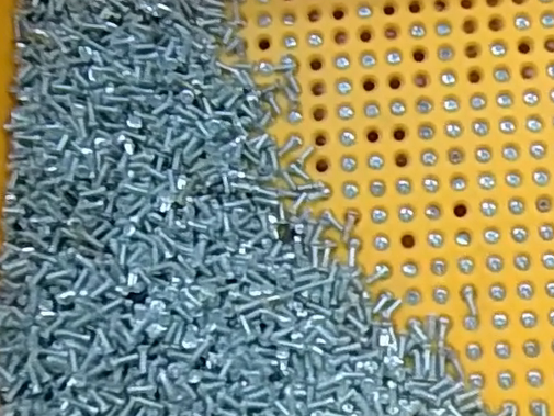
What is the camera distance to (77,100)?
17.5 centimetres

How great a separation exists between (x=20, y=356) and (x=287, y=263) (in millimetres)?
66

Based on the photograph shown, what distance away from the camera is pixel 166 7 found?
7.01 inches

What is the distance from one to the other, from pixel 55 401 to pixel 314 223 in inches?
2.89

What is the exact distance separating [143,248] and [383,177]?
0.063 metres

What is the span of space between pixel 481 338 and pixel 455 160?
0.148 feet

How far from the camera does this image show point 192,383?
0.161 m

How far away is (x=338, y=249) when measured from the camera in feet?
0.557

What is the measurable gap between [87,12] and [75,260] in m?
0.066

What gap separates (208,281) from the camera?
16.6cm

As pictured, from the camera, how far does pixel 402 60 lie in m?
0.172

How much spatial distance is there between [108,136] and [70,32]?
0.104ft

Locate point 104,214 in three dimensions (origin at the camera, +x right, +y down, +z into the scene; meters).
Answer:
(-0.042, 0.001, 0.169)

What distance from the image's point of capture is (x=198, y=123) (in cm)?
17.2

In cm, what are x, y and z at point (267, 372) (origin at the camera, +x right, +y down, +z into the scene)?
(-0.2, 3.9, 16.3)

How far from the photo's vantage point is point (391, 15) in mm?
174

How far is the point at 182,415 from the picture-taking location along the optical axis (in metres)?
0.160

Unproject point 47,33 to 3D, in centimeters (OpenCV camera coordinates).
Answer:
(-6.1, -4.7, 17.7)
